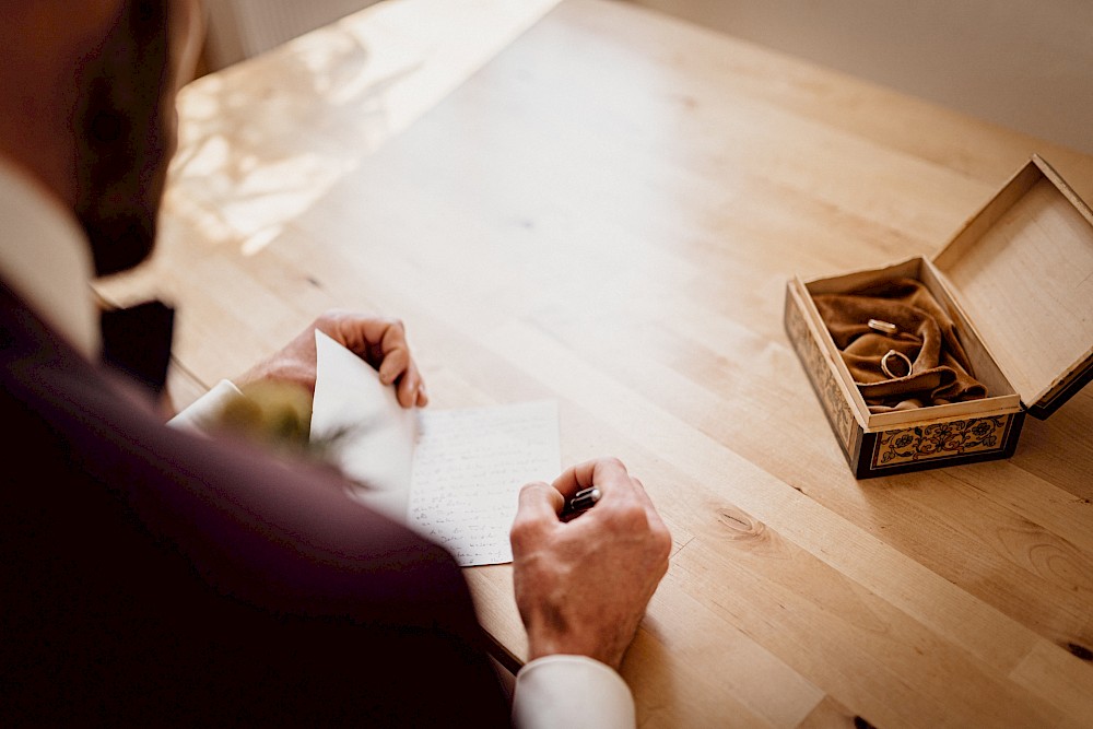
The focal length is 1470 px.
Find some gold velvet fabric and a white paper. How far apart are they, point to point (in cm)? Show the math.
Gold velvet fabric: pixel (909, 340), depth ≈ 104.4 cm
White paper: pixel (434, 457), depth ≈ 103.7 cm
Gap in the image plane ≈ 34.6 cm
Depth gap = 104.4 − 103.7 = 0.7 cm
Total distance = √(gap in the image plane² + depth gap²) = √(34.6² + 0.7²) = 34.6 cm
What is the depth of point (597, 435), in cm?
105.1
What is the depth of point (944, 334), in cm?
104.3
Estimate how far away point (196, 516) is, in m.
0.638
